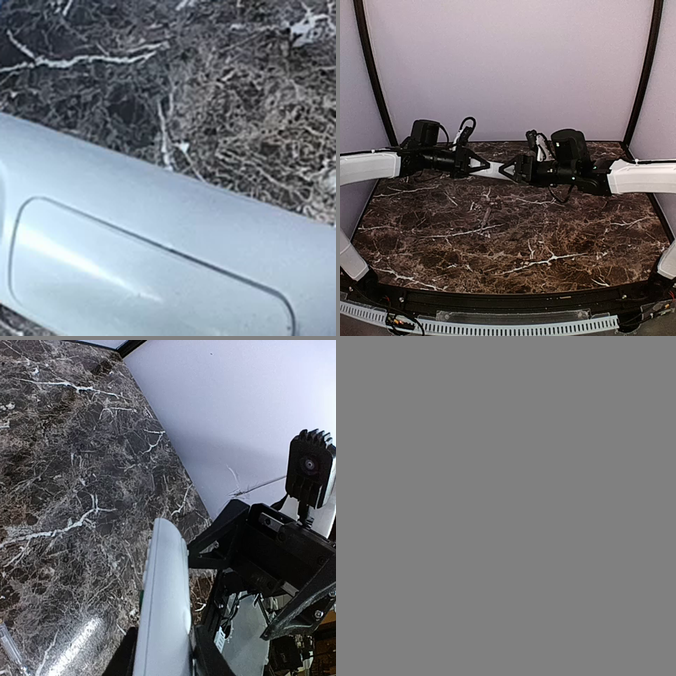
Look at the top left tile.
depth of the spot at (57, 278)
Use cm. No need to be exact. around 12 centimetres
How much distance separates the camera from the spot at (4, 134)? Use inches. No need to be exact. around 5 inches
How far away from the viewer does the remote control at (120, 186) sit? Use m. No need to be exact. around 0.12 metres
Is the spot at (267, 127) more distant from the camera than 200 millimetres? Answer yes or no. yes
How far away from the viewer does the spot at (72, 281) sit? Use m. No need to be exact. around 0.12 metres
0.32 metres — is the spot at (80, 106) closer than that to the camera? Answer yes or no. no
